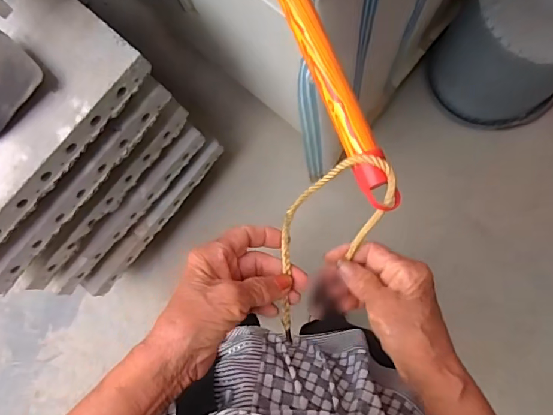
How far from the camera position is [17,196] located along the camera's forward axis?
64.7 cm

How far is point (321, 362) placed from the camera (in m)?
0.38

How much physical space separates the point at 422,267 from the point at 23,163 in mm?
581

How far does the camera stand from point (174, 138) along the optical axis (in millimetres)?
900

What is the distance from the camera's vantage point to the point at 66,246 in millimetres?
860

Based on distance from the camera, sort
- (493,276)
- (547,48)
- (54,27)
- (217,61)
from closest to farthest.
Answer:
(54,27) → (547,48) → (493,276) → (217,61)

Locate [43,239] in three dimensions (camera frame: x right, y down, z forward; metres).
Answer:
(-0.419, 0.058, 0.760)

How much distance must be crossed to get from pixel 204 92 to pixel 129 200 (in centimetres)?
48.9

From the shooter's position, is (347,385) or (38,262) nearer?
(347,385)

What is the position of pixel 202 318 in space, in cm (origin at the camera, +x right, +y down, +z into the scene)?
(-4.9, 7.3, 28.4)

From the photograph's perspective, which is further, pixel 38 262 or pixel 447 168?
pixel 447 168

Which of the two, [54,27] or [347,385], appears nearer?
[347,385]

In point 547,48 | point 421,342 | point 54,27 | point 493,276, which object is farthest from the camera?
point 493,276

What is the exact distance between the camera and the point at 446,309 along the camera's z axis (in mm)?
1039

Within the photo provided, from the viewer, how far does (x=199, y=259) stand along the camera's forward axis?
0.31 meters

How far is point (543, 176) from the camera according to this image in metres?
1.07

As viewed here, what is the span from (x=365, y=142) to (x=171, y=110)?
59.5 centimetres

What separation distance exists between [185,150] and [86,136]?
0.30 metres

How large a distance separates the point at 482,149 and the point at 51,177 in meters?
0.95

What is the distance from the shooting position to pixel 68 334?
1.32m

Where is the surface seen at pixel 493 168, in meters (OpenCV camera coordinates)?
(0.511, -0.091, 1.071)

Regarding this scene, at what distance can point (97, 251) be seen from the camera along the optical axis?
0.96 meters

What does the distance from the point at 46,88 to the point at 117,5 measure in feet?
2.73
